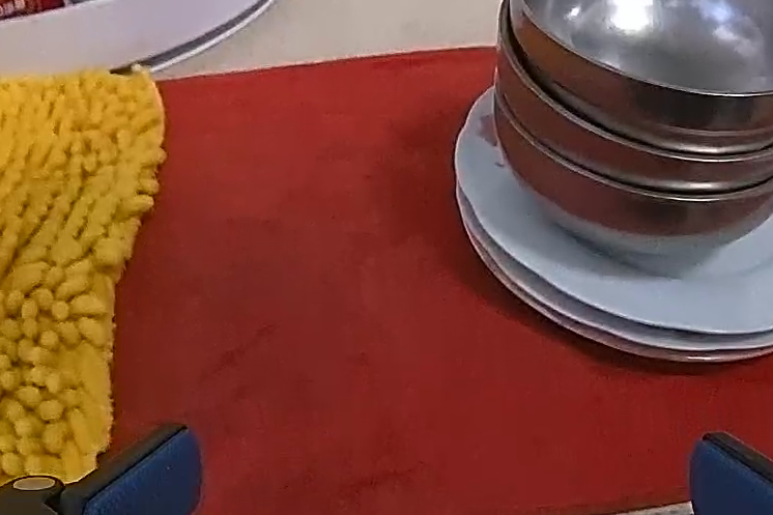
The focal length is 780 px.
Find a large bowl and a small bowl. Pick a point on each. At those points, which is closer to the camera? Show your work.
Large bowl: pixel (669, 32), depth ~ 26.9 cm
Small bowl: pixel (652, 228), depth ~ 24.2 cm
Comparison: 24.2 < 26.9
Closer: small bowl
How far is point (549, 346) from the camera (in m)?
0.28
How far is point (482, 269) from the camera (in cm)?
30.8
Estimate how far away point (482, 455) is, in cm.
25.2
